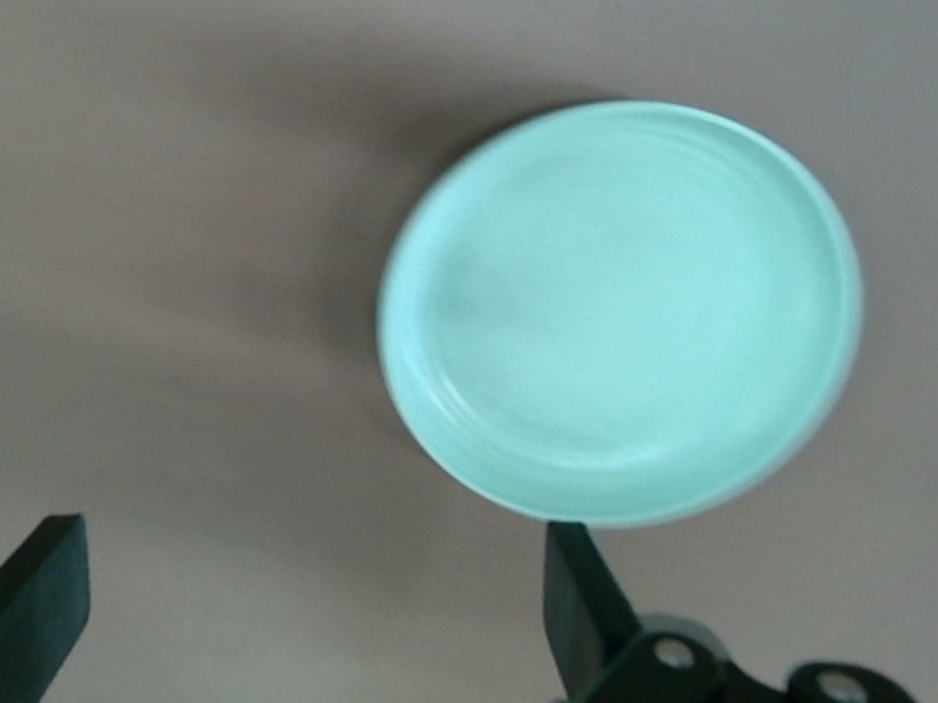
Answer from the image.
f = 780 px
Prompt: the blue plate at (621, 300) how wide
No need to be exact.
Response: approx. 20 cm

